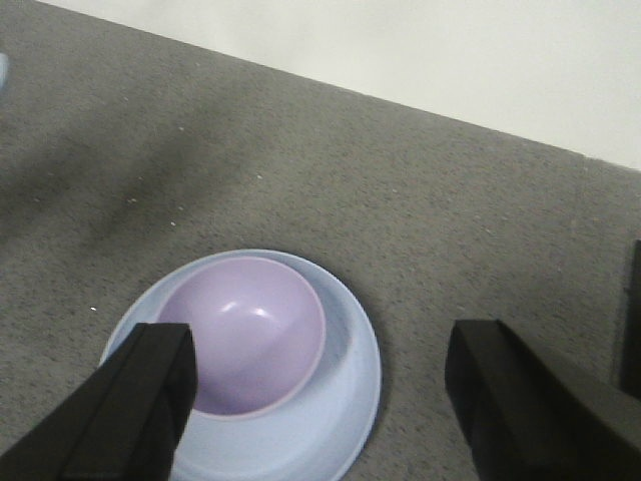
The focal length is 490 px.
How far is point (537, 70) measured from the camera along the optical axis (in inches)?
20.69

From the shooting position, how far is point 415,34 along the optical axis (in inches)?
21.83

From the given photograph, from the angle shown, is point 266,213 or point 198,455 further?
point 266,213

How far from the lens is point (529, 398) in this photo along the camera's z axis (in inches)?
3.50

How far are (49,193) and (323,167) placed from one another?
0.296m

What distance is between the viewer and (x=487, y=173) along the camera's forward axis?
22.00 inches

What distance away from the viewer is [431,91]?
0.600 m

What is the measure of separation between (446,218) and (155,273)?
29.6 cm

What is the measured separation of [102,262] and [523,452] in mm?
474

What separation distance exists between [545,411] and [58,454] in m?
0.078

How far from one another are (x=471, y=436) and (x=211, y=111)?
57.9cm

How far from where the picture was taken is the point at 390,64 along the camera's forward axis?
1.958 feet

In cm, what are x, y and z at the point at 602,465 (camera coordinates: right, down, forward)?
(3.9, 3.4, 7.0)

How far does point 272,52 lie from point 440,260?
1.191 feet

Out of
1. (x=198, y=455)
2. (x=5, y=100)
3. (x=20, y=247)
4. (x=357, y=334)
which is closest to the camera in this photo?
(x=198, y=455)

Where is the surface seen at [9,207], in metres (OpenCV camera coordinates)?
(-0.328, -0.017, 0.522)

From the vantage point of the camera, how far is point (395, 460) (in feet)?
1.234

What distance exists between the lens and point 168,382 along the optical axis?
9.7 centimetres

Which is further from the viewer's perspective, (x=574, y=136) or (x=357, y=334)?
(x=574, y=136)

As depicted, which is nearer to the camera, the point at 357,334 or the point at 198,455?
the point at 198,455

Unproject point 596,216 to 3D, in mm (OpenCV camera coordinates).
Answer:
(284, -7, 523)

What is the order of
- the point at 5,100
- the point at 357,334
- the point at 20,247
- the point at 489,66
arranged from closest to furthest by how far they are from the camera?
the point at 357,334, the point at 20,247, the point at 489,66, the point at 5,100

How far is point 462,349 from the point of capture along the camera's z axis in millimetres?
106
